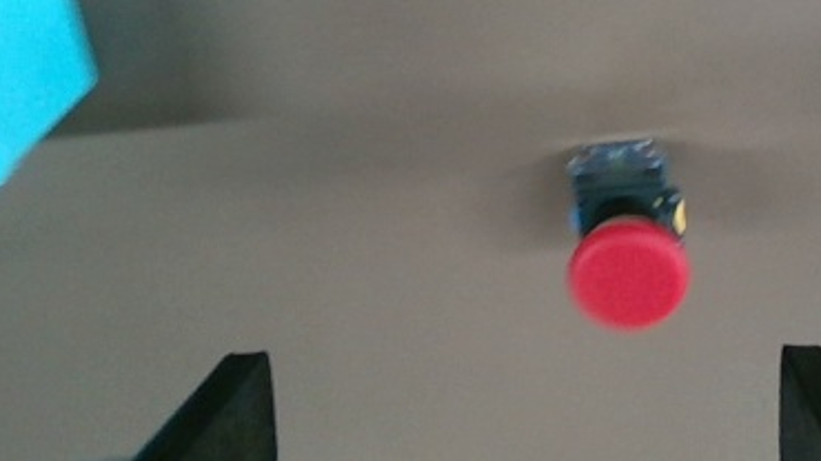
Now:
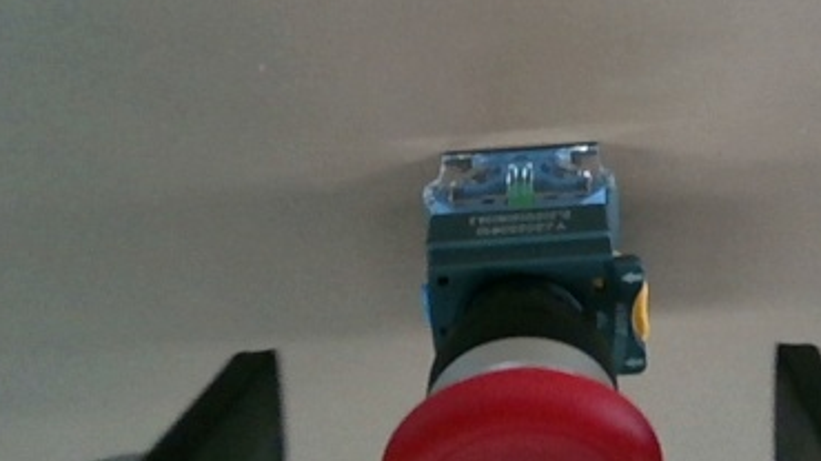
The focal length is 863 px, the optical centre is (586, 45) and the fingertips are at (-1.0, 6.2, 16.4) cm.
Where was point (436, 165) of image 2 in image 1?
[571, 153]
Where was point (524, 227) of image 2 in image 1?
[621, 178]
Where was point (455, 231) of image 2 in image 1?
[587, 180]
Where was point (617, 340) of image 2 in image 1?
[668, 225]
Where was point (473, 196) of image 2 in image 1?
[594, 166]
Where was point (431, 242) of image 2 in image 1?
[575, 185]
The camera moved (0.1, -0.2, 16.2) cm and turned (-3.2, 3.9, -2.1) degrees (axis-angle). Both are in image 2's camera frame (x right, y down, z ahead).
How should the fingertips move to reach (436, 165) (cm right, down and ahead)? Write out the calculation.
Same point in image 1: (571, 153)
Lens distortion: small
Corrected for the turn = (571, 153) rotated by (3.2, -3.9, 2.1) degrees = (509, 103)
Shift in x = 509 - 436 = 73 px
Pixels from centre = 509 - 586 = -77 px
Depth = (focal length × move right - pixels from centre × move ahead) / shift = (863 × 0.1 - (-77) × 16.2) / 73 = (86.3 - (-1247.4)) / 73 = 1333.7 / 73 = 18.3 cm
Right of the camera = (x - centre x) × depth / focal length = (436 - 586) × 18.3 / 863 = -3.2 cm
Down from the camera = (y - centre y) × depth / focal length = (165 - 45) × 18.3 / 863 = 2.5 cm
Offset = (right, down, depth) - fingertips = (-3.2, 2.5, 18.3) - (-1.0, 6.2, 16.4) = (-2.2, -3.7, 1.9) cm
Between the fingers? no
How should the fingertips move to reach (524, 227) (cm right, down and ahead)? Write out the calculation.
Same point in image 1: (621, 178)
Lens distortion: small
Corrected for the turn = (621, 178) rotated by (3.2, -3.9, 2.1) degrees = (558, 129)
Shift in y = 129 - 227 = -98 px
Pixels from centre = 129 - 45 = 84 px
Depth = (focal length × move down - pixels from centre × move ahead) / shift = (863 × (-0.2) - 84 × 16.2) / (-98) = (-172.6 - 1360.8) / (-98) = -1533.4 / (-98) = 15.6 cm
Right of the camera = (x - centre x) × depth / focal length = (524 - 586) × 15.6 / 863 = -1.1 cm
Down from the camera = (y - centre y) × depth / focal length = (227 - 45) × 15.6 / 863 = 3.3 cm
Offset = (right, down, depth) - fingertips = (-1.1, 3.3, 15.6) - (-1.0, 6.2, 16.4) = (-0.1, -2.9, -0.8) cm
Between the fingers? no
